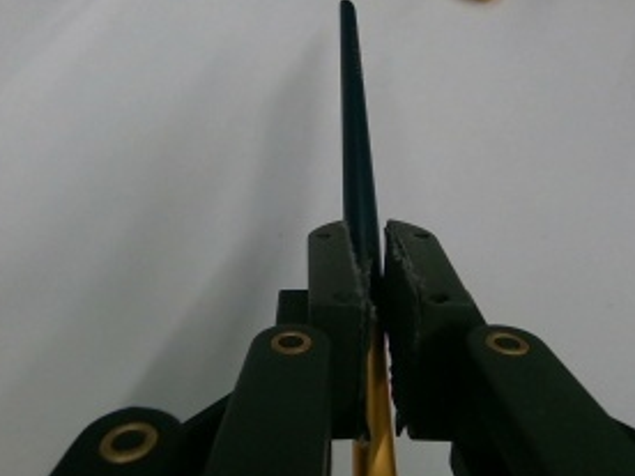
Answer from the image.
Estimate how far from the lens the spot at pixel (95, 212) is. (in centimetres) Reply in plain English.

The depth of the spot at pixel (95, 212) is 15.8 centimetres.

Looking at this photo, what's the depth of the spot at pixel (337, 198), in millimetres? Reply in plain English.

In this image, the depth of the spot at pixel (337, 198) is roughly 170 millimetres.

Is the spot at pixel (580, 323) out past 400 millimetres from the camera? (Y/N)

N

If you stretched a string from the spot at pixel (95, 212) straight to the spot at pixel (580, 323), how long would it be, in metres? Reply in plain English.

Straight-line distance, the spot at pixel (95, 212) to the spot at pixel (580, 323): 0.162 metres.

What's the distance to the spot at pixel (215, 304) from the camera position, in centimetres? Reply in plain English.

The spot at pixel (215, 304) appears at a camera distance of 15.2 centimetres.

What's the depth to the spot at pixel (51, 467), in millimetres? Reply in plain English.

Measured from the camera, the spot at pixel (51, 467) is 130 millimetres away.

